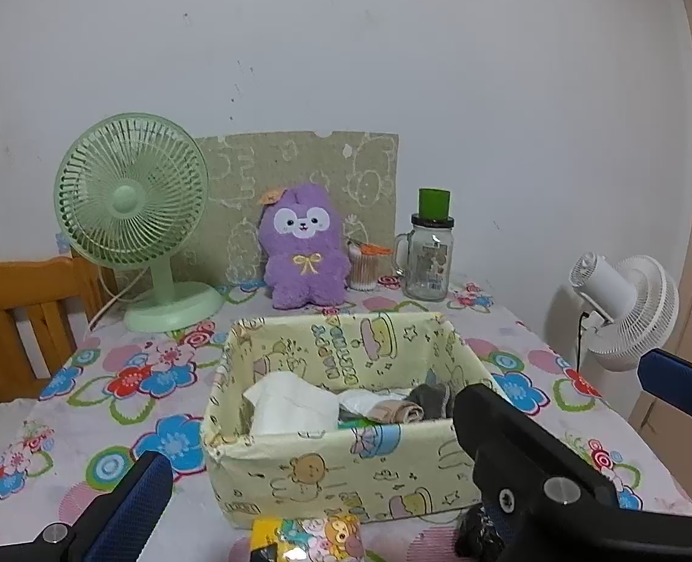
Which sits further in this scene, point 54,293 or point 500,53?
point 500,53

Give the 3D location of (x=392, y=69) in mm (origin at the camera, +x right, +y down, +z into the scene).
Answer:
(89, -402, 615)

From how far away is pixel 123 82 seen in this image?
1.713 ft

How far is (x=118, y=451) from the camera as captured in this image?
274 mm

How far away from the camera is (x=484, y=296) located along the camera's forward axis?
2.144ft

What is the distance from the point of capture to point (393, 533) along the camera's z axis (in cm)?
21.7

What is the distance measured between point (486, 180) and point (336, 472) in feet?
2.25

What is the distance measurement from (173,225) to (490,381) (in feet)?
1.35

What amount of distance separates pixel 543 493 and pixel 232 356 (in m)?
0.26

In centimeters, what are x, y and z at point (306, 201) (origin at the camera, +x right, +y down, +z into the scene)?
(-6.5, -13.7, 62.4)

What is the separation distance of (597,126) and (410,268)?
65.2 cm

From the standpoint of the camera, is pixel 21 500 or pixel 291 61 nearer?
pixel 21 500

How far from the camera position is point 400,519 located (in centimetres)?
22.9

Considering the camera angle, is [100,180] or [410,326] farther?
[100,180]

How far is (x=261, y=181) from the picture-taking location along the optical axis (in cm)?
64.6

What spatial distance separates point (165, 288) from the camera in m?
0.55

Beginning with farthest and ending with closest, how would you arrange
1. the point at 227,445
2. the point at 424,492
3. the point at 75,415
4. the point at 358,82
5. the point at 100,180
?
the point at 358,82
the point at 100,180
the point at 75,415
the point at 424,492
the point at 227,445

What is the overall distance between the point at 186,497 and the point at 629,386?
148.9 centimetres

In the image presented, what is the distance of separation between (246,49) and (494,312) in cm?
62.4

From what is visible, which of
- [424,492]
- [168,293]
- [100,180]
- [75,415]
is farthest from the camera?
[168,293]

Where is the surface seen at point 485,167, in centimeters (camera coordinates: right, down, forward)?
(28.5, -24.2, 71.0)

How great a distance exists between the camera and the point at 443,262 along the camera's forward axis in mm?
604

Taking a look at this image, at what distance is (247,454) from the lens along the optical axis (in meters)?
0.18
